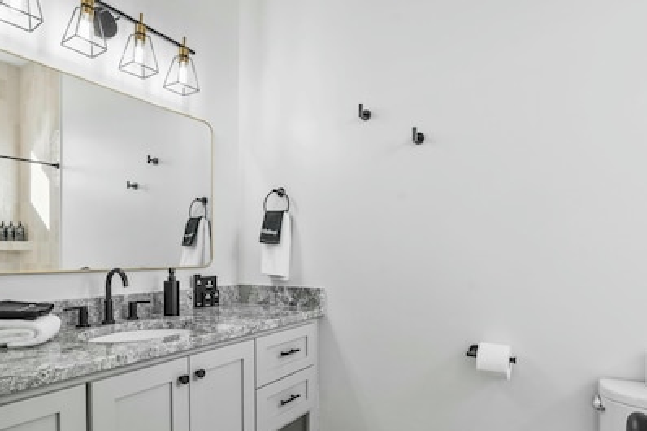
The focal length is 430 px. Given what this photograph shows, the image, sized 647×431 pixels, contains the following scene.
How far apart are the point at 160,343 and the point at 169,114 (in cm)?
124

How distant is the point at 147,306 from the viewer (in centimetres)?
186

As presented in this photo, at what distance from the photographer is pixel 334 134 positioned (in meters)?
2.16

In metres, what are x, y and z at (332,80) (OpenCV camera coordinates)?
(0.03, -0.65, 2.20)

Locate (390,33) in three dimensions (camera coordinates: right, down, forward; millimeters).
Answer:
(292, -810, 2061)

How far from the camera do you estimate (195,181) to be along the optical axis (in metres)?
2.22

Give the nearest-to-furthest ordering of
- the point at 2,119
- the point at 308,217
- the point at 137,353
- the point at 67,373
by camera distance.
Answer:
the point at 67,373, the point at 137,353, the point at 2,119, the point at 308,217

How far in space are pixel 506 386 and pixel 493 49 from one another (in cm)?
131

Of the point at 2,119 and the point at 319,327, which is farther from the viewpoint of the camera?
the point at 319,327

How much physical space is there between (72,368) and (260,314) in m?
0.97

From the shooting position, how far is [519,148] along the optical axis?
1.72 m

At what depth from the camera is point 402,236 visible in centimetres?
193

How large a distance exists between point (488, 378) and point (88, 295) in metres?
1.64

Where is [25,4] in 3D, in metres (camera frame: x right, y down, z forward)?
(-1.04, -0.73, 1.50)

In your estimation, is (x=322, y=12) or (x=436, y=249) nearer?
(x=436, y=249)

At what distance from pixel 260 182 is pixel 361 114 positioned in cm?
67

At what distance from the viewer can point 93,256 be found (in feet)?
5.59

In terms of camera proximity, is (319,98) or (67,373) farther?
(319,98)

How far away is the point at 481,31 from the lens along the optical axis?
6.06ft

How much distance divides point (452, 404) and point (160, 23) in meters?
2.17

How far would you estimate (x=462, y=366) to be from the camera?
1.75 m

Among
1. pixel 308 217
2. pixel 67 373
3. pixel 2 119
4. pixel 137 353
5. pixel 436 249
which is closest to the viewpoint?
pixel 67 373

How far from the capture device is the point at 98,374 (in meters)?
1.08
